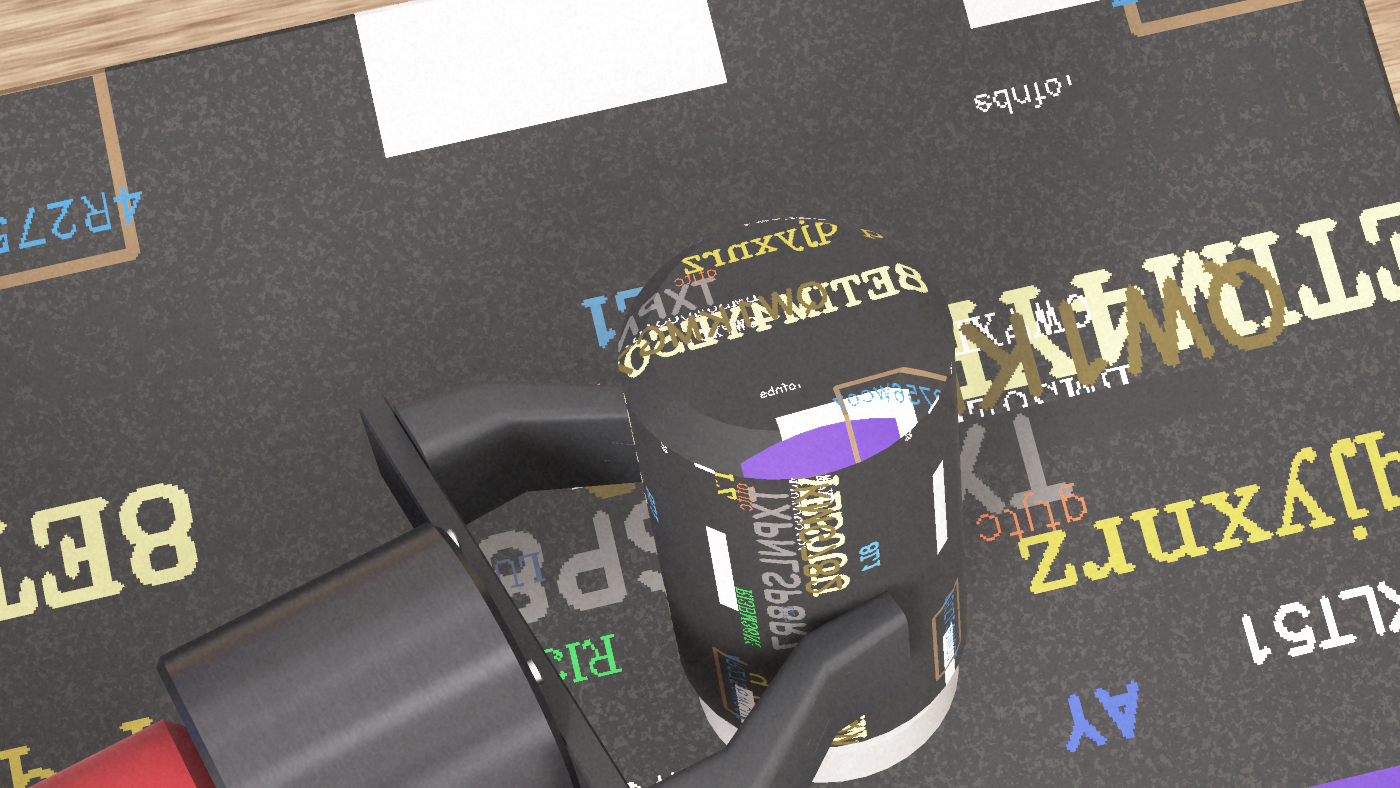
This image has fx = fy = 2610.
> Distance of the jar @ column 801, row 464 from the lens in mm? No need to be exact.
448 millimetres
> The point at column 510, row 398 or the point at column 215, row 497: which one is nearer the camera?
the point at column 510, row 398
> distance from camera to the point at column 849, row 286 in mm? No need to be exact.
465 millimetres
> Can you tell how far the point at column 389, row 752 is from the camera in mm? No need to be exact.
455 millimetres
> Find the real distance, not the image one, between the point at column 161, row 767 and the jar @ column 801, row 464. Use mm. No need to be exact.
126 millimetres
